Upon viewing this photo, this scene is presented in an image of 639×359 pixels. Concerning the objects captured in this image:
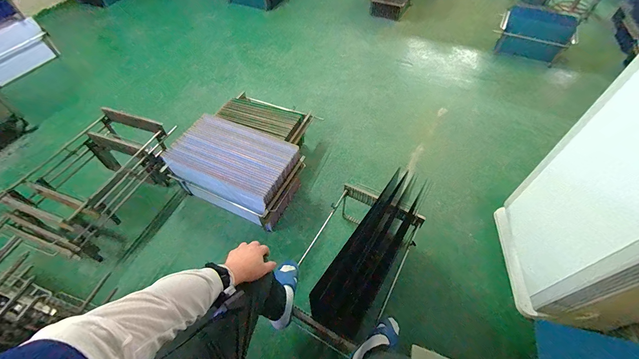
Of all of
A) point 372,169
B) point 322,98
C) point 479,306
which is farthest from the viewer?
point 322,98

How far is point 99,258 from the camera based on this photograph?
142.1 centimetres

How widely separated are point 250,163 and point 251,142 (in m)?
0.153

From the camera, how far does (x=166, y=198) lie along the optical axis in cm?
161.1

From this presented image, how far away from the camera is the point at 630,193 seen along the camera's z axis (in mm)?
915

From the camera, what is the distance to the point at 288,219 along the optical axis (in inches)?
64.49

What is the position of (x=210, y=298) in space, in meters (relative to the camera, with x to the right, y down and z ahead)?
(-0.188, 0.206, 0.501)

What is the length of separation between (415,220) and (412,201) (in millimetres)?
326

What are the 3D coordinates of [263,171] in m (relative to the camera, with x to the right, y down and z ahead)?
(-0.282, -0.040, 1.446)

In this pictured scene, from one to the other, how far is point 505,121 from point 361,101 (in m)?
1.146

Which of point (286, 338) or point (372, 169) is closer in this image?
point (286, 338)

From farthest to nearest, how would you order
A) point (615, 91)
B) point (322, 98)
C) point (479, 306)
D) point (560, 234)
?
1. point (322, 98)
2. point (479, 306)
3. point (560, 234)
4. point (615, 91)

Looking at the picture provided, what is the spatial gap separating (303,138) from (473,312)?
1356 mm

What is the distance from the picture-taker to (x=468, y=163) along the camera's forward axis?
191.8 centimetres

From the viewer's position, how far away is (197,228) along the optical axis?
162.6 cm

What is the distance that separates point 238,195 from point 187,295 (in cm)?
104.5

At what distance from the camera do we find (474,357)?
1255mm

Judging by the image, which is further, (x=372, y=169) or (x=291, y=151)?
(x=372, y=169)

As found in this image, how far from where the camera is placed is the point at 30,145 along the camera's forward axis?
1833 millimetres

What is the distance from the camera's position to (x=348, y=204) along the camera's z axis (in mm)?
1711

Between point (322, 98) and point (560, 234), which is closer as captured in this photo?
point (560, 234)

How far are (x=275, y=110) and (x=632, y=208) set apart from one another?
1672mm

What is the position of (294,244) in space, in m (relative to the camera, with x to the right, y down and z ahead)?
(-0.136, 0.350, 1.551)
